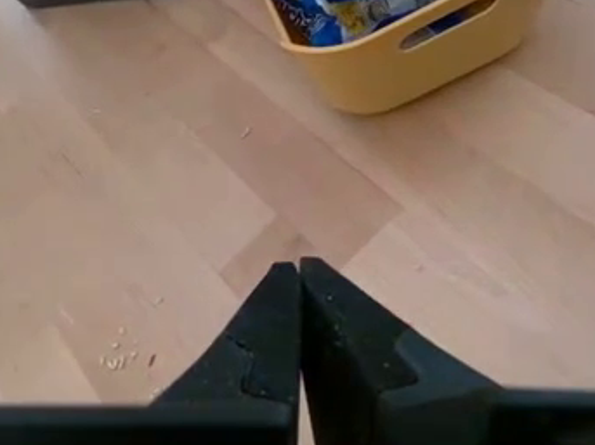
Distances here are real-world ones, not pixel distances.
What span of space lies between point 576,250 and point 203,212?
19.4 cm

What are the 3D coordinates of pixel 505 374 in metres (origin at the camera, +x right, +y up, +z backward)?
(0.090, -0.066, -0.258)

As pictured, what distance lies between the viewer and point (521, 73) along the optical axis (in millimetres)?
314

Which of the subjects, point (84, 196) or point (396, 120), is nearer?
point (396, 120)

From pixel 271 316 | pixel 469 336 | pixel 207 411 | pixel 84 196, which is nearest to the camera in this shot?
pixel 207 411

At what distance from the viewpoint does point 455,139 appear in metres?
0.308

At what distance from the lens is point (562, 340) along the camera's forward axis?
258 mm

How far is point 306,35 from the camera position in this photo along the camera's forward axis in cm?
30.3

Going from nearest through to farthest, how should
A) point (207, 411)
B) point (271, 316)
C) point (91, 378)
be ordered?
1. point (207, 411)
2. point (271, 316)
3. point (91, 378)

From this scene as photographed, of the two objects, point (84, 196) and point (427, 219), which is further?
point (84, 196)

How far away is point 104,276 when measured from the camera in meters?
0.334

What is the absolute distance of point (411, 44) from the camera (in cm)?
27.1

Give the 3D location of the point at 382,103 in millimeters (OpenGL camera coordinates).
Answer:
(45, 65, -310)

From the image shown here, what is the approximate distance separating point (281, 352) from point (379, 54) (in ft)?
0.718

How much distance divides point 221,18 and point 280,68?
0.072 meters

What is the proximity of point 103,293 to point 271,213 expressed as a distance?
0.370ft

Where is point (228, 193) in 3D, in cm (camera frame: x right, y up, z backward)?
(-4.2, 1.8, -33.3)

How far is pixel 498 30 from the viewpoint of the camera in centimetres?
28.5

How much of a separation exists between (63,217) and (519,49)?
0.296 meters

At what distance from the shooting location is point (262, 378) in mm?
63

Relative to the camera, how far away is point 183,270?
0.321m

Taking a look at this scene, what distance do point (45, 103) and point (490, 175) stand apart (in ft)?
1.048
